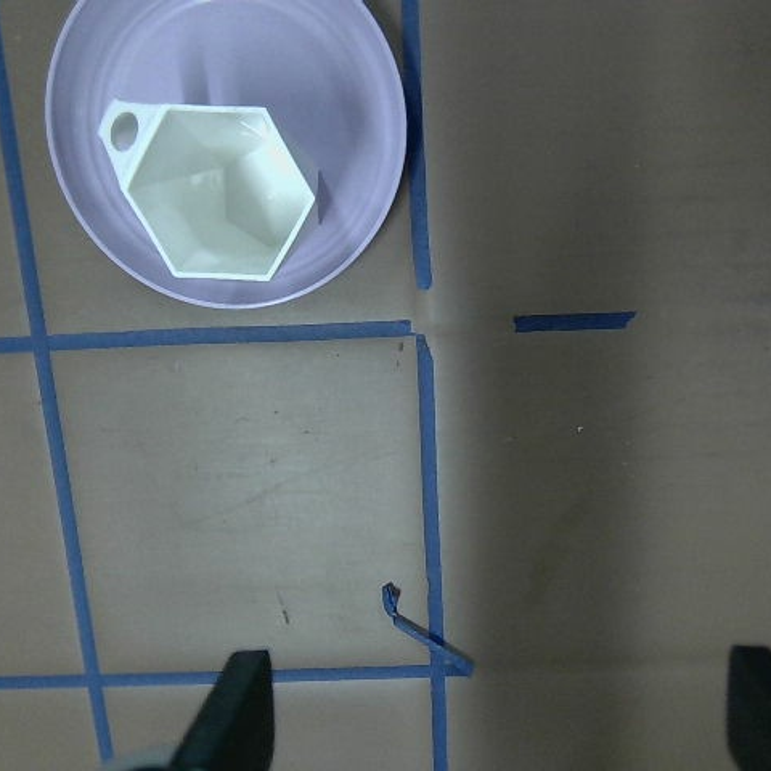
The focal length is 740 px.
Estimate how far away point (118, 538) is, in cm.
49.3
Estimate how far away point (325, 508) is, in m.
0.488
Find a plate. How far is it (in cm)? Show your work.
Position in the image: (307, 60)
Edge pixels: (52, 154), (403, 154)
Size in pixels = 403 − 52 = 351 px
True size ≈ 19.6 cm
Depth = focal length × true size ÷ size in pixels = 740 × 19.6 ÷ 351 = 41.3 cm
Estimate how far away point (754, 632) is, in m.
0.507
